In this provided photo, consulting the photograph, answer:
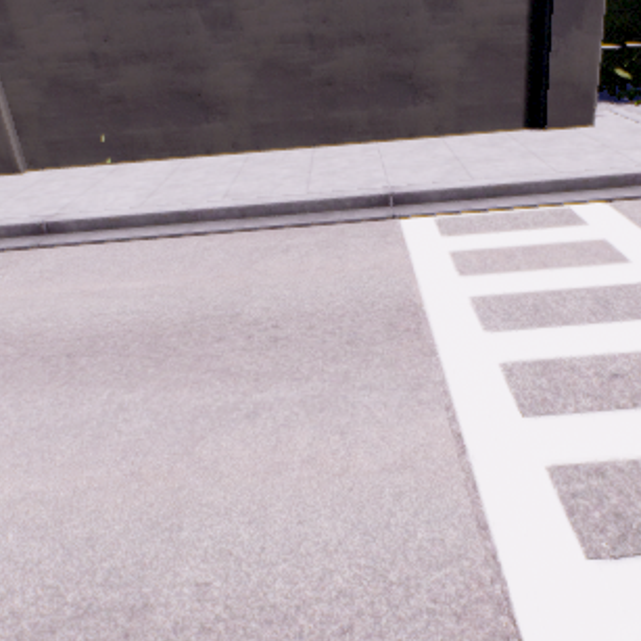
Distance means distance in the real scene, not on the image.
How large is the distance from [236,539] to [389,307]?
3.35 m

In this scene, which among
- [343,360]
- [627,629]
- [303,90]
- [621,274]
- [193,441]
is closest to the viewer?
[627,629]

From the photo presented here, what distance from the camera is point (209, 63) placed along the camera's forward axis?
1277 cm

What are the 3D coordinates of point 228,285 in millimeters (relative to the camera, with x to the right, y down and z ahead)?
(-1024, -371, 7694)

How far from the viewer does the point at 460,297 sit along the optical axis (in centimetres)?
673

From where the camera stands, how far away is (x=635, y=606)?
3.11m

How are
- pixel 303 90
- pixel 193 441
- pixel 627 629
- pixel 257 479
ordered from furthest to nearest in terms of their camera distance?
pixel 303 90 → pixel 193 441 → pixel 257 479 → pixel 627 629

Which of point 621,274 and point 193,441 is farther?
point 621,274

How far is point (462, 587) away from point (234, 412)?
2.39 metres

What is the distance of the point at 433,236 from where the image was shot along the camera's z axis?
8.55 meters

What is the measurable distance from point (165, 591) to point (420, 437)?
1961 millimetres

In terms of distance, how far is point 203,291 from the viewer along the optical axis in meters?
7.59

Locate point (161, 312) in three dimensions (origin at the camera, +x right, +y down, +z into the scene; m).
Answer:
(-1.65, -0.06, 7.16)

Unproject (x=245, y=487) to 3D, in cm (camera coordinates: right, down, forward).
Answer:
(-48, 110, 430)

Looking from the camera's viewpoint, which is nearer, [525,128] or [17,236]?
[17,236]

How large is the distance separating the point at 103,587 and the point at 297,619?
44.4 inches

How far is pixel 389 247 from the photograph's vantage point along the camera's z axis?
834 cm

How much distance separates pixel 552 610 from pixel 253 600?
4.99 ft

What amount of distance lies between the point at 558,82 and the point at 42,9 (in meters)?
9.34

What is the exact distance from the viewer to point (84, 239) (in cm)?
969

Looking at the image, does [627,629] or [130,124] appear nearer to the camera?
[627,629]

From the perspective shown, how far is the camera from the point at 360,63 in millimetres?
12683

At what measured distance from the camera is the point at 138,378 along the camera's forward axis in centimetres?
583
